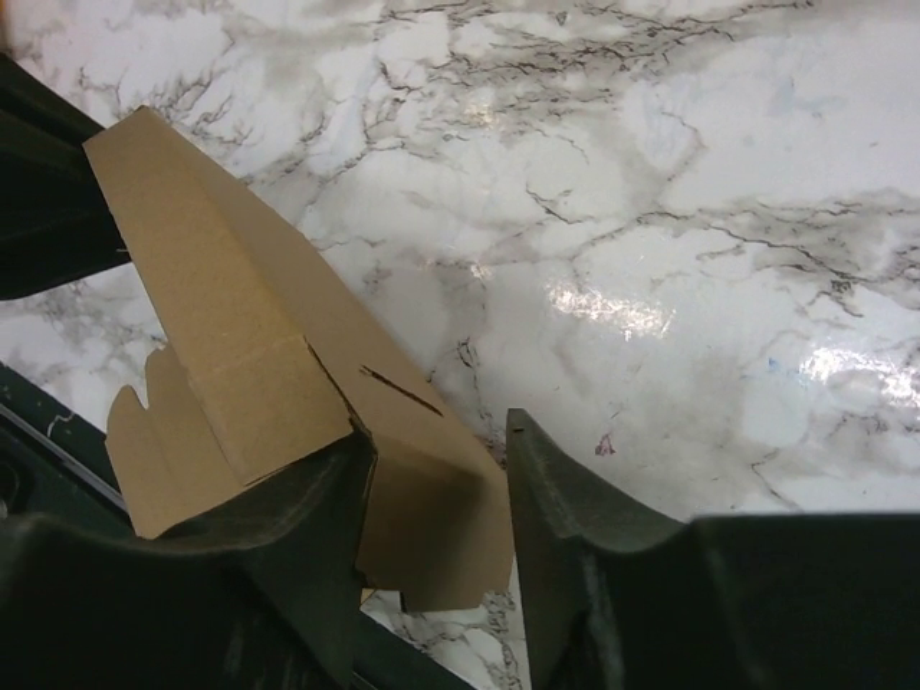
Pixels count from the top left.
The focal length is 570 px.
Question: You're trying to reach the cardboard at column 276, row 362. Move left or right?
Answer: Left.

